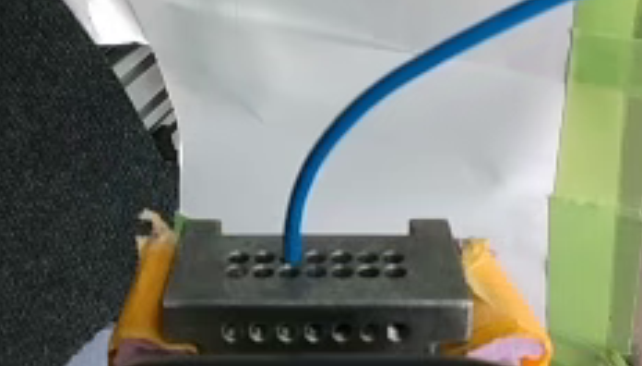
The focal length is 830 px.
The picture puts the point at x=441, y=203 at a depth of 17 inches.
The straight-line distance between the point at x=319, y=92 and the point at x=95, y=325 is 9 inches.
Of the two, the point at x=532, y=259 and the point at x=618, y=23, the farther is the point at x=532, y=259.
The Euclidean distance from the point at x=441, y=203 to the point at x=618, y=23 measures 6 inches.
Along the camera's viewing axis, the point at x=496, y=112 is 15 inches out.
Seen from the camera, the point at x=532, y=284 lies at a depth of 18 inches.
